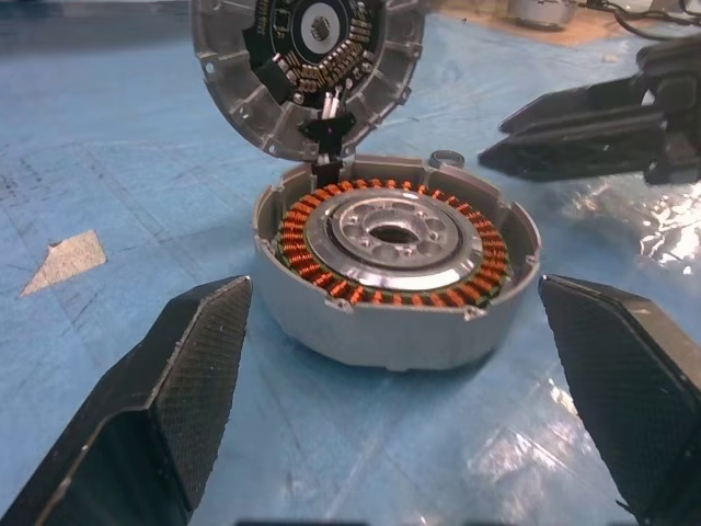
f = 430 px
Can you tell how far the surface at 435,368 is from the camera? Roughly is fine.
Answer: 13 cm.
checking depth order, the surface at 643,468 or the surface at 362,347 nearer the camera?
Answer: The surface at 643,468.
Is the surface at 168,340 further back in the scene than the surface at 292,212?
Answer: No.
Please report the distance between the lens and the surface at 208,264. Roughly is fine.
Answer: 17 cm.
Could you check if the surface at 667,137 is closer to the camera than 40 cm?
Answer: Yes.
